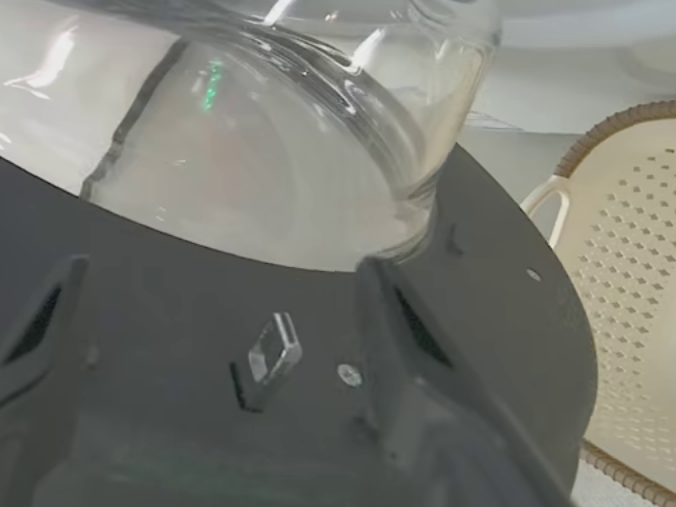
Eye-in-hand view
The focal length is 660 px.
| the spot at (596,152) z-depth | 19.1 in |
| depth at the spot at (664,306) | 20.7 in |
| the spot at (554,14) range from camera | 16.5 in |
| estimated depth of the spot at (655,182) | 19.3 in |
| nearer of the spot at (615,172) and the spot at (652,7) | the spot at (652,7) |
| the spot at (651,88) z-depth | 19.0 in |
